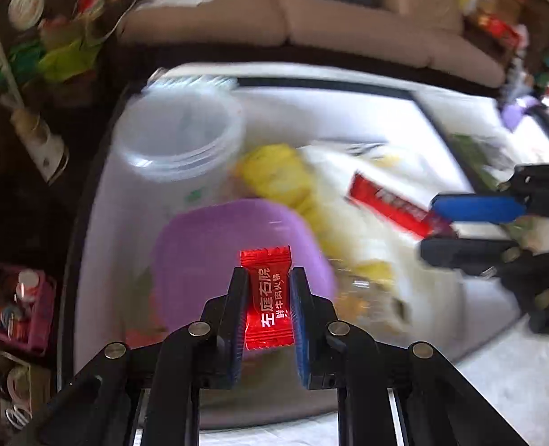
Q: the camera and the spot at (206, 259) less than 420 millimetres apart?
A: yes
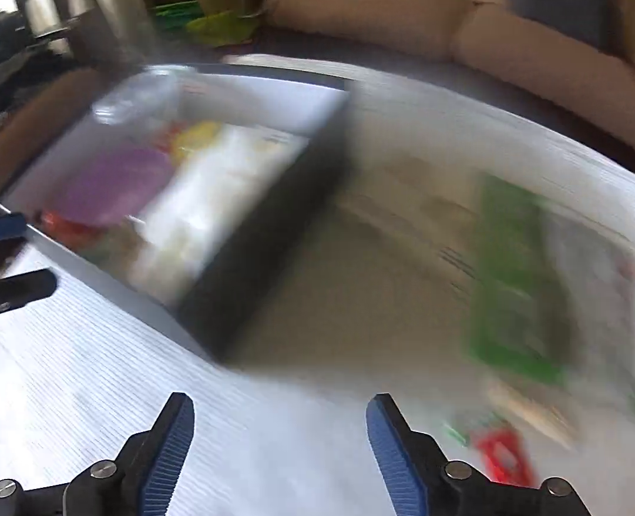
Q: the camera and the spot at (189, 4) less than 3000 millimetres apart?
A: yes
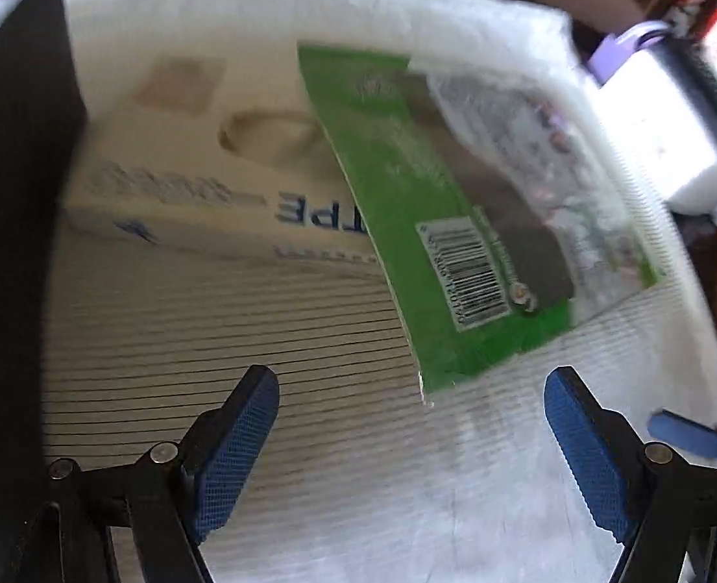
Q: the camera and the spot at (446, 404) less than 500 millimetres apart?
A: yes
